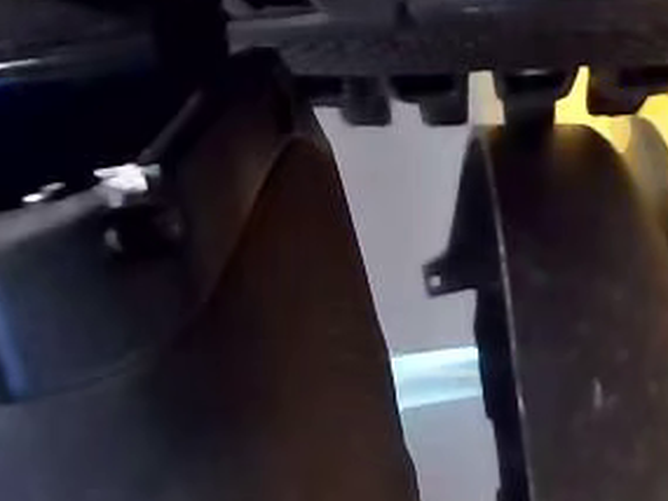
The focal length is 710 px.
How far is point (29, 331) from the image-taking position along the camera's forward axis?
5.2 centimetres

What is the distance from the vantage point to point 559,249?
121mm

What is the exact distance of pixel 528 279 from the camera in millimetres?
119

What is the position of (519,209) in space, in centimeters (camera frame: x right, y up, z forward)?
(3.3, 0.7, 12.2)

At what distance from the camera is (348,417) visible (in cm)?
7.4

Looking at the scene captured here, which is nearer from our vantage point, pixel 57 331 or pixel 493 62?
pixel 57 331

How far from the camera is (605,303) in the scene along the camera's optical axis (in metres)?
0.119

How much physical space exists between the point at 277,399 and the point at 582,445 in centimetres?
7.1

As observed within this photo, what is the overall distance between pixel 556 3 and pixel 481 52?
0.045 feet

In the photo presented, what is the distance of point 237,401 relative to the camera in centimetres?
6.1

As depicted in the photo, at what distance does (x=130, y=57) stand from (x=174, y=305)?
0.070ft

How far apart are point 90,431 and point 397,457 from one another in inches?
1.58

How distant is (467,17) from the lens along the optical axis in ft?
0.200

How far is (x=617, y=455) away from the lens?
4.56 inches

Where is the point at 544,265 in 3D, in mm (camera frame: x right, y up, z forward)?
(37, -3, 120)

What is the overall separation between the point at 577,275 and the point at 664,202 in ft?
0.129

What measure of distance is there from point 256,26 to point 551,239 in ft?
0.234

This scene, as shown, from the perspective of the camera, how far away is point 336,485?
7.3 centimetres

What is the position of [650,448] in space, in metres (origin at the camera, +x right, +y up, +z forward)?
(0.053, -0.033, 0.116)
